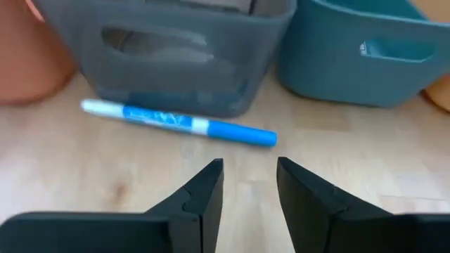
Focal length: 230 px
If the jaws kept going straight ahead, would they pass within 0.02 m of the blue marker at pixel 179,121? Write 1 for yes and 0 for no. 0
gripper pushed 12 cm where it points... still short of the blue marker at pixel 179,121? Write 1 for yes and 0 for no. 0
